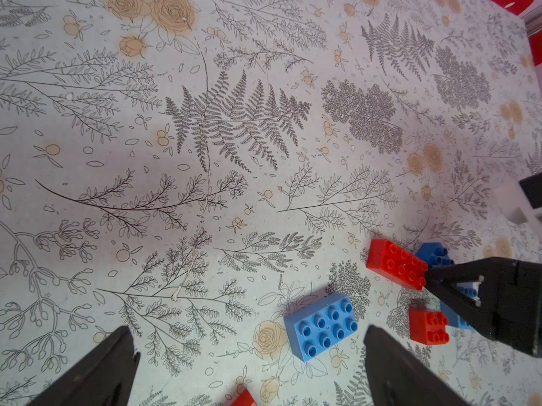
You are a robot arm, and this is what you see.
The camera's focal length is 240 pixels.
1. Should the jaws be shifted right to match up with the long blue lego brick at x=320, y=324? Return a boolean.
true
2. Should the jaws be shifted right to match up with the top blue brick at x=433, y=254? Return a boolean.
true
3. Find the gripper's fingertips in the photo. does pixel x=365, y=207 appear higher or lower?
higher
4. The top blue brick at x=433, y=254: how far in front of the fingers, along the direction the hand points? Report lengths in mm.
about 165 millimetres
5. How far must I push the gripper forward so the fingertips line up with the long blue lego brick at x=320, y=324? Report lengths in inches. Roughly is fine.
about 3 inches
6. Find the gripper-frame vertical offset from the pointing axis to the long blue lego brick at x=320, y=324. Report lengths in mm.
down: 100 millimetres
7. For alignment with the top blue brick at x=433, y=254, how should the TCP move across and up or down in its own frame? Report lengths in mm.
right: 215 millimetres, then down: 96 millimetres
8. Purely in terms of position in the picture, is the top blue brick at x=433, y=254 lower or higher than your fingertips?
higher
